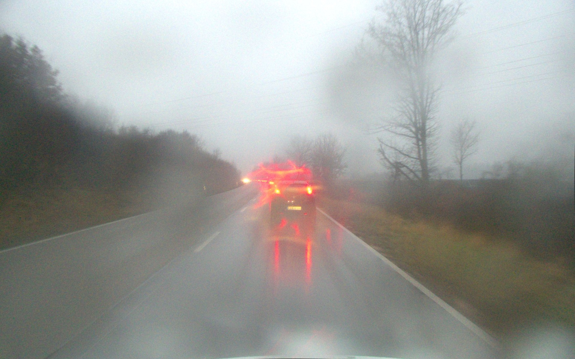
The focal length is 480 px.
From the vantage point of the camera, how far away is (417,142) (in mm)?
34388

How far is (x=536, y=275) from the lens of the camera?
9005mm

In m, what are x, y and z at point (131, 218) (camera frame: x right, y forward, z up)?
(-6.09, 18.33, -1.52)

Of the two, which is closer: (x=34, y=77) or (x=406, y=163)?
(x=34, y=77)

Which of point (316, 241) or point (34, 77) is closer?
point (316, 241)

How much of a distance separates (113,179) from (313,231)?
692 inches

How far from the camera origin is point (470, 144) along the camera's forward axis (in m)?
44.9

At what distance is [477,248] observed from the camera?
12.1m

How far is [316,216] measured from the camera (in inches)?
655

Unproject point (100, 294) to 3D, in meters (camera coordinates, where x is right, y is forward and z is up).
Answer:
(-2.55, 6.45, -1.50)

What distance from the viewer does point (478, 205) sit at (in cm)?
1709

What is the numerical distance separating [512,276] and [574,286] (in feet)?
3.89

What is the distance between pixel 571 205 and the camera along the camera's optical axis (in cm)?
1185

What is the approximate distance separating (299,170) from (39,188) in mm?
11460

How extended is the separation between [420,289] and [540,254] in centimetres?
590

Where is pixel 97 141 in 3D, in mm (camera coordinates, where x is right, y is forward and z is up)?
(-11430, 28326, 1931)

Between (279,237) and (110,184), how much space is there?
16.8m

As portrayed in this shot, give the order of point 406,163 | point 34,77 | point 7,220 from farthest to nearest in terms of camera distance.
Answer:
point 406,163
point 34,77
point 7,220

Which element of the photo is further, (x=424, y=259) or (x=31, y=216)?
(x=31, y=216)

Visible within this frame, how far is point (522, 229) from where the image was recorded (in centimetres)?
1309

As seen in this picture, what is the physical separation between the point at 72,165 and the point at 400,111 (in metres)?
22.2

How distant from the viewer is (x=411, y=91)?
32.7m

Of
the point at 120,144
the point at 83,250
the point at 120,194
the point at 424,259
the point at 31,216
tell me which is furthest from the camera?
the point at 120,144
